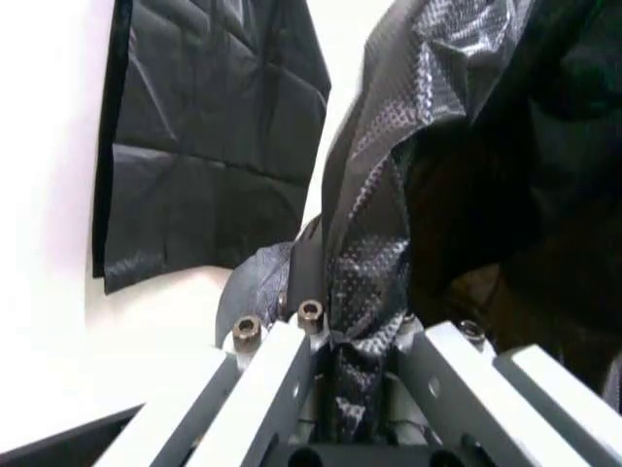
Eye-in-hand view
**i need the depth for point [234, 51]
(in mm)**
About 387 mm.

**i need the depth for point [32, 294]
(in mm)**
About 313 mm.

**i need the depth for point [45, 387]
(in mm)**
About 342 mm.

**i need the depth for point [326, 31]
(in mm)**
About 540 mm.

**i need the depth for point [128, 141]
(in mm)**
About 308 mm.

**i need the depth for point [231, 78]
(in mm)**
About 394 mm.

